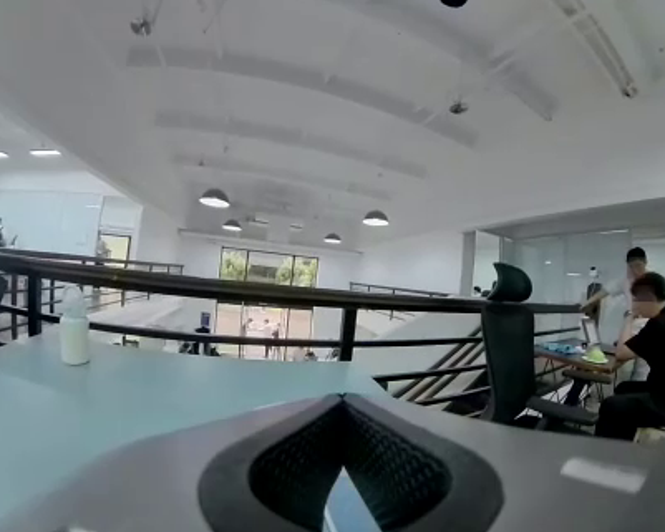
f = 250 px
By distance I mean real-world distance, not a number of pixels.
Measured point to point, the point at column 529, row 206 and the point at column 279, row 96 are 3.99 m apart.
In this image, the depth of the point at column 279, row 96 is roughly 3.36 m.
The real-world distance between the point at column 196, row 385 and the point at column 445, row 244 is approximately 4.86 m.
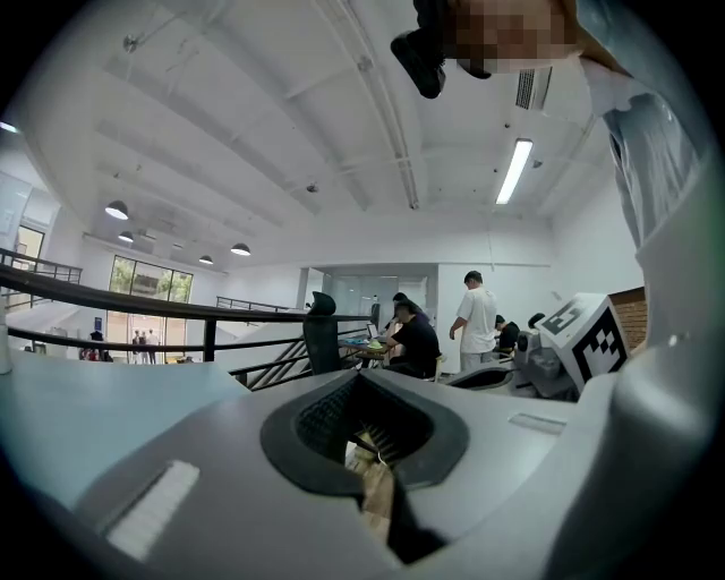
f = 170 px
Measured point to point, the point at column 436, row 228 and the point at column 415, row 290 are 1.70 m apart.
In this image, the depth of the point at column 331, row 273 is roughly 5.25 m.
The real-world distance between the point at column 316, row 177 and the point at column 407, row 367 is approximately 3.74 m.
